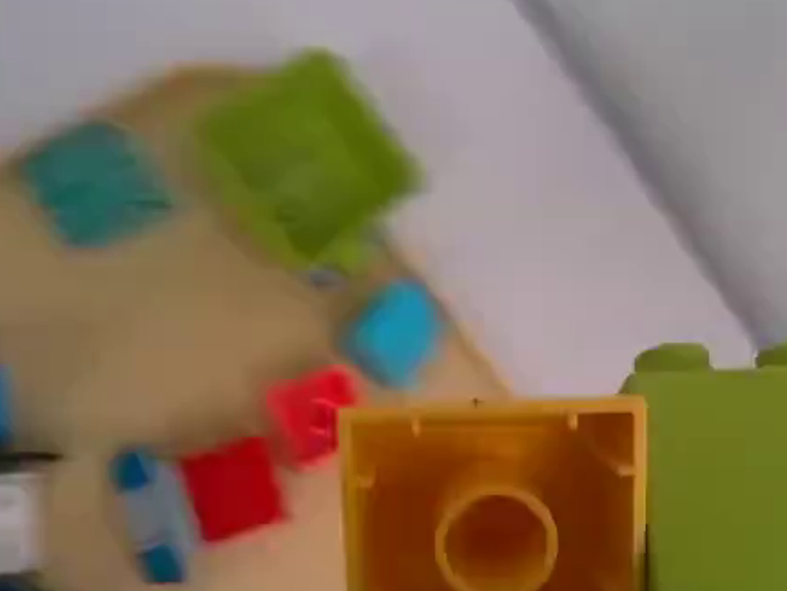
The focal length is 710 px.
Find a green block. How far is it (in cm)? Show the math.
Location: (300, 156)
Edges: (250, 87), (369, 252)
Size in pixels = √((369 − 250)² + (252 − 87)²) = 203 px
True size ≈ 7.5 cm
Distance = focal length × true size ÷ size in pixels = 710 × 7.5 ÷ 203 = 26.2 cm
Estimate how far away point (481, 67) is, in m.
0.355
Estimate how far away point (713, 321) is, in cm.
41.1
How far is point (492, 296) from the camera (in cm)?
34.0
